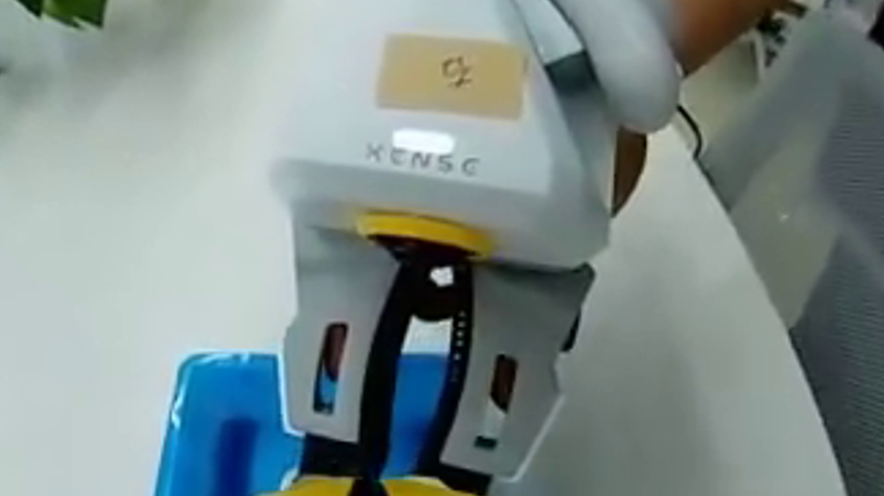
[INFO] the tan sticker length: 25 millimetres
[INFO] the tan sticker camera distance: 95 millimetres
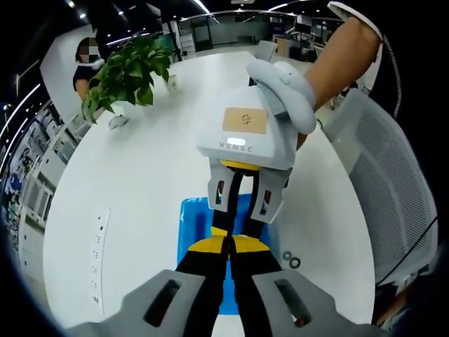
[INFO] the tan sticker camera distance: 79 millimetres
